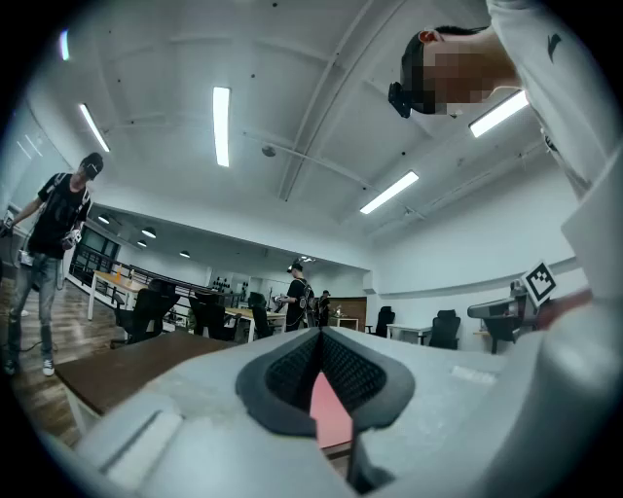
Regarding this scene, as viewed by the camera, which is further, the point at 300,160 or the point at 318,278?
the point at 318,278

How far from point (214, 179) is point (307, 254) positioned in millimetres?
2731

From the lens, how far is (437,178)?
197.3 centimetres

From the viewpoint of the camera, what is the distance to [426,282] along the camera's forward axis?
244.4 centimetres

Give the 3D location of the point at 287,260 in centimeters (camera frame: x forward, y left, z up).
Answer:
(498.0, 89.7, -32.2)

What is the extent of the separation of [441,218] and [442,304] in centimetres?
170.2

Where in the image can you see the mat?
[329,413]

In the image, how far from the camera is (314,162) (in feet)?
7.77

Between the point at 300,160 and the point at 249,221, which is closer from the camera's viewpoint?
the point at 300,160

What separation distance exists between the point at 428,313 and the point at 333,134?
362.9cm

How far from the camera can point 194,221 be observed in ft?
8.03

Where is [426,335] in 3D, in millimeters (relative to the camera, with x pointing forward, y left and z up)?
(2060, -2072, -1547)

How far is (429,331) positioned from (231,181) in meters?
5.10

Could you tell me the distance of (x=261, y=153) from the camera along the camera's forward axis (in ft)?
7.45

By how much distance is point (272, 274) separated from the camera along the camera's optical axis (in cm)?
461.9

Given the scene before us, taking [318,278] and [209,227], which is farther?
[318,278]

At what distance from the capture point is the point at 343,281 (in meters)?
5.13

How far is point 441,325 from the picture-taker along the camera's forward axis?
186.4 cm
